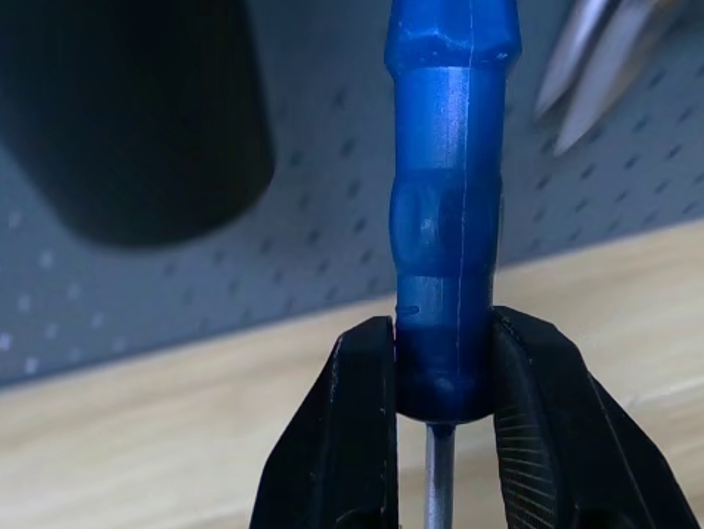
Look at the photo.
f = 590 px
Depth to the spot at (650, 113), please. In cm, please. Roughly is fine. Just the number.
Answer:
27
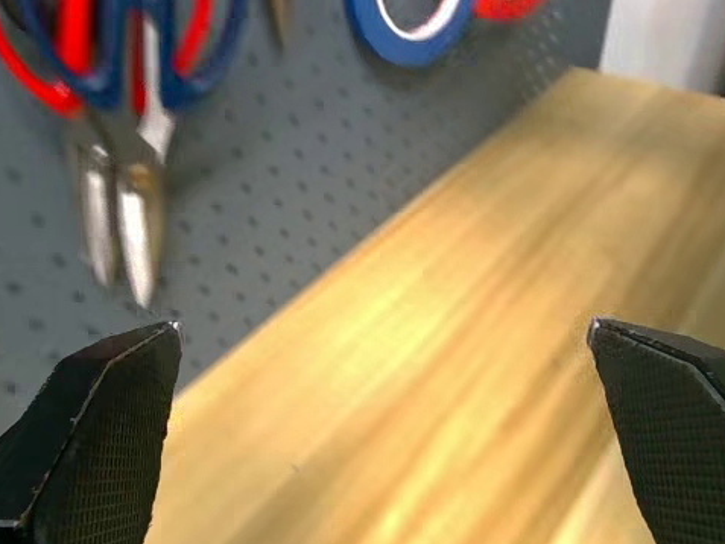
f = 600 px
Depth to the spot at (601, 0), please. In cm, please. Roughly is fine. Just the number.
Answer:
67
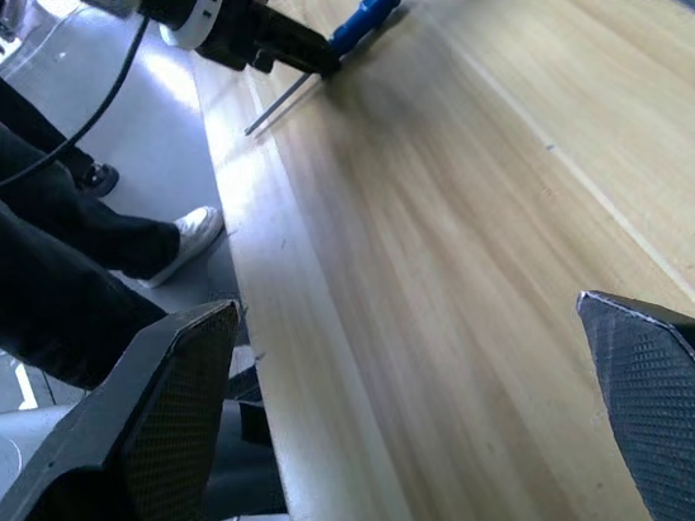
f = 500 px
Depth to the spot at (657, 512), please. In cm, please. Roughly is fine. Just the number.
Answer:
7
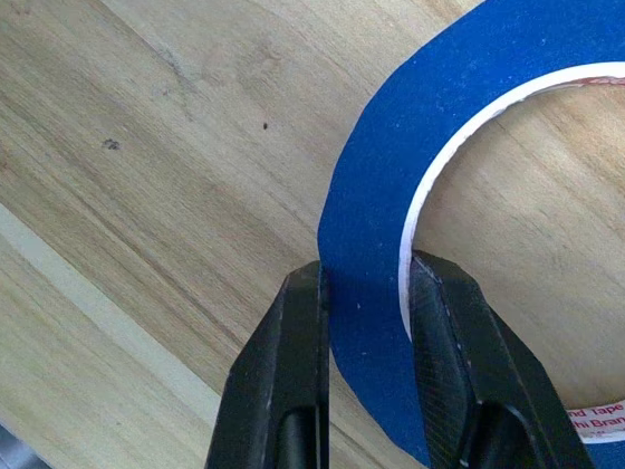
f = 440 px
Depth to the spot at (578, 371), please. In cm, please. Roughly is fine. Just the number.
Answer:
11
